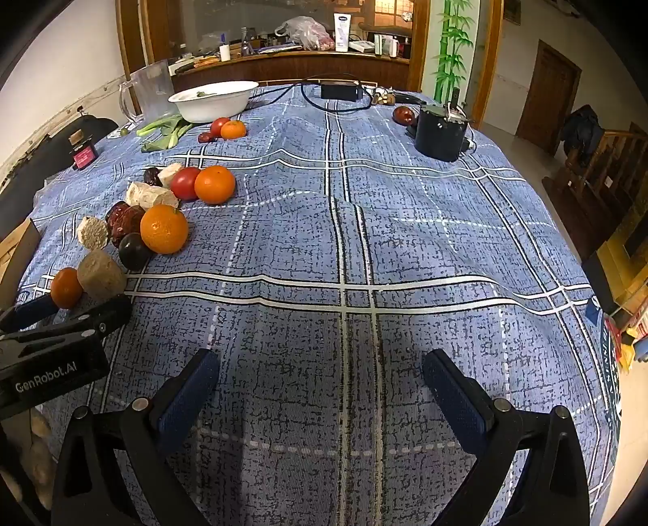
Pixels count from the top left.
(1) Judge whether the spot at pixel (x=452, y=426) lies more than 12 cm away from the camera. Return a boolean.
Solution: False
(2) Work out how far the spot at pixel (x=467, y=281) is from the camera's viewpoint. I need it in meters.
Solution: 0.118 m.
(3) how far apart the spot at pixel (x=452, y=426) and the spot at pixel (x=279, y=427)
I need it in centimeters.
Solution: Looks like 7.2 cm.
